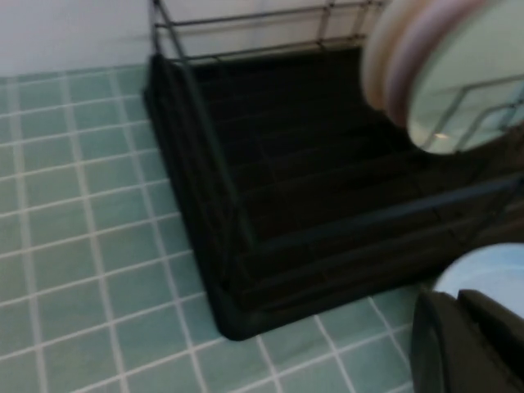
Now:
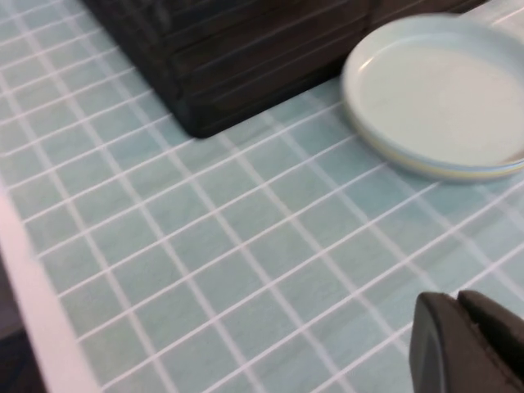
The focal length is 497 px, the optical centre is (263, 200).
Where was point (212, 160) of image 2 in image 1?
[243, 376]
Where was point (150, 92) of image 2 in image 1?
[189, 254]
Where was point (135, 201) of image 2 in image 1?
out of view
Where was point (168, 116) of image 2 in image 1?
[201, 295]
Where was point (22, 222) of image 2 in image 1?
out of view
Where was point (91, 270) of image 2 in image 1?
out of view
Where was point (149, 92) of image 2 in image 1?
[188, 252]
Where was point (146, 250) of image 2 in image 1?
out of view
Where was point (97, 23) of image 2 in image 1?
[145, 144]
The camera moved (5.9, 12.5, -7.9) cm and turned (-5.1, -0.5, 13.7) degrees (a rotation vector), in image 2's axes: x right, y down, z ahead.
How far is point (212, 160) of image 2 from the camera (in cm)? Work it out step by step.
Same point in image 1: (243, 376)
Lens distortion: small
Corrected for the turn = (243, 376) rotated by (5.1, 0.5, -13.7) degrees = (284, 327)
Shift in y = 327 - 160 = 167 px
Pixels from centre = 327 - 200 = 127 px
Depth = (focal length * move down - pixels from centre * move ahead) / shift = (497 * 12.5 - 127 * (-7.9)) / 167 = (6212.5 - (-1003.3)) / 167 = 7215.8 / 167 = 43.2 cm
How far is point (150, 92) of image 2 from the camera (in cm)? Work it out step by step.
Same point in image 1: (189, 254)
Lens distortion: small
Corrected for the turn = (189, 254) rotated by (5.1, 0.5, -13.7) degrees = (203, 225)
Shift in y = 225 - 92 = 133 px
Pixels from centre = 225 - 200 = 25 px
Depth = (focal length * move down - pixels from centre * move ahead) / shift = (497 * 12.5 - 25 * (-7.9)) / 133 = (6212.5 - (-197.5)) / 133 = 6410 / 133 = 48.2 cm
